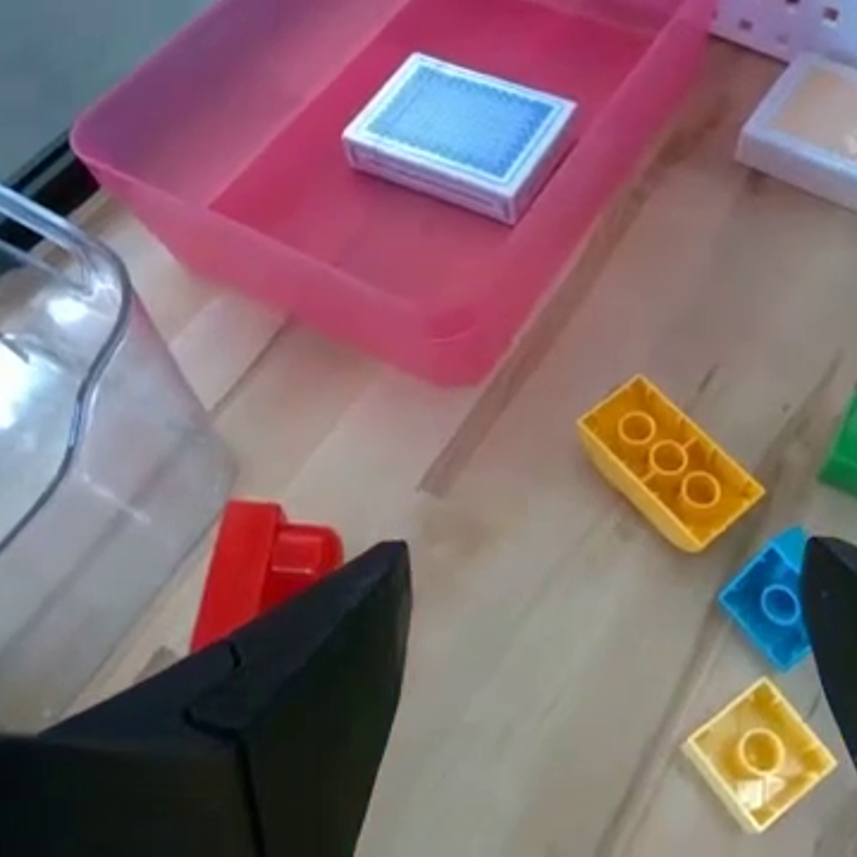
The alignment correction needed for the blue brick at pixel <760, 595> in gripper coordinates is 6.1 cm to the right and 8.0 cm down.
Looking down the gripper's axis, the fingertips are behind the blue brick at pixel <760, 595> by 12.3 cm.
